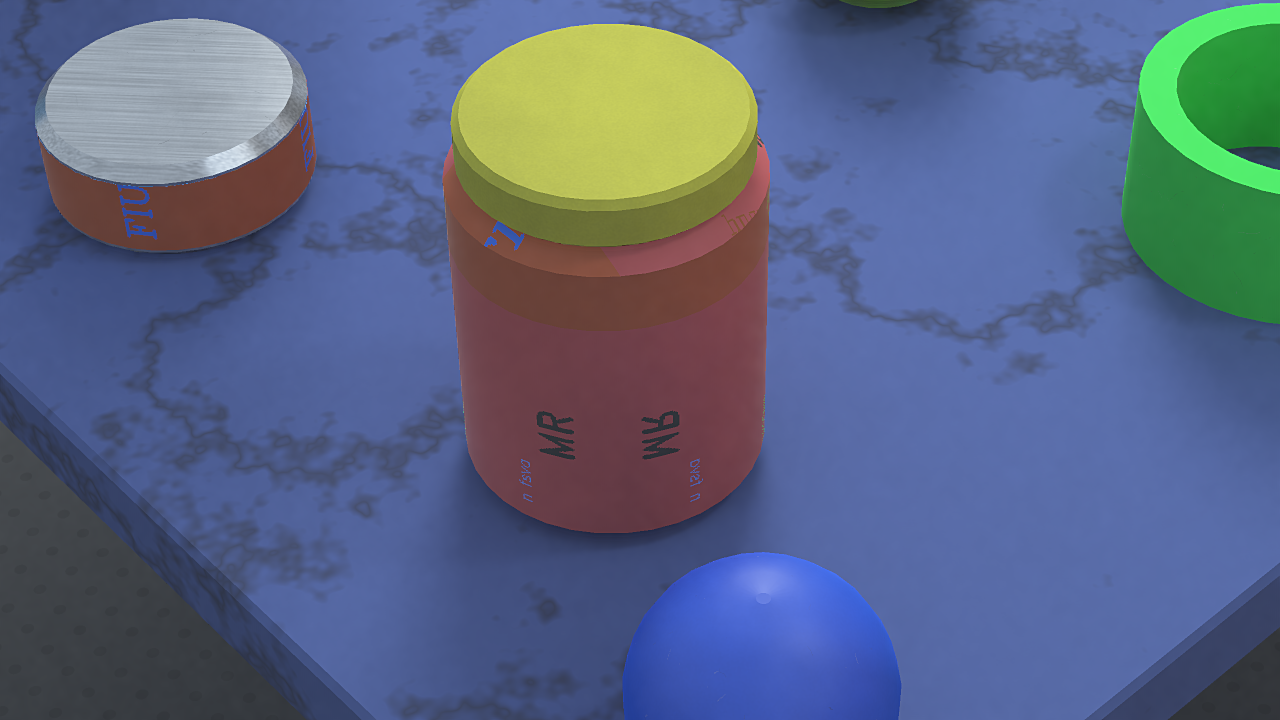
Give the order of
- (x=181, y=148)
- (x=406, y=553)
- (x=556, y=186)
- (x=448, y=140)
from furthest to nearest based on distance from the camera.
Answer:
1. (x=448, y=140)
2. (x=181, y=148)
3. (x=406, y=553)
4. (x=556, y=186)

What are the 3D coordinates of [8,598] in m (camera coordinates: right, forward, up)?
(-0.400, 1.568, -0.151)

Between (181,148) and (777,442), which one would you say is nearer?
(777,442)

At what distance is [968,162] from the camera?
0.796 m

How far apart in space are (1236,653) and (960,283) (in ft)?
0.477

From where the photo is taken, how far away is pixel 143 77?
779 millimetres

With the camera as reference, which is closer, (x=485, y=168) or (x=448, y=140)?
(x=485, y=168)

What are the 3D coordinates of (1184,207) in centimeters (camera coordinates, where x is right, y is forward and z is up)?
(16.0, 72.9, 4.5)

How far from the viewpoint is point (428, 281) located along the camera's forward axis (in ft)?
2.485

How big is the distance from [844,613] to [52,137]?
319 millimetres

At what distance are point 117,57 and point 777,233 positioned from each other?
0.712 ft

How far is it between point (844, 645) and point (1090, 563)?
12.4cm

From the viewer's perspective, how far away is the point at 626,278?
609mm

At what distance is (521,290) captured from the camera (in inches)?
24.34

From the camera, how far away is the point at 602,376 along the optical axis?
631mm

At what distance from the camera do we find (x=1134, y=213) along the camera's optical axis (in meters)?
0.757

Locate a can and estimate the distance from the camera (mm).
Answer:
(176, 136), 756 mm

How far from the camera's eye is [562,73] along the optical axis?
2.088 feet
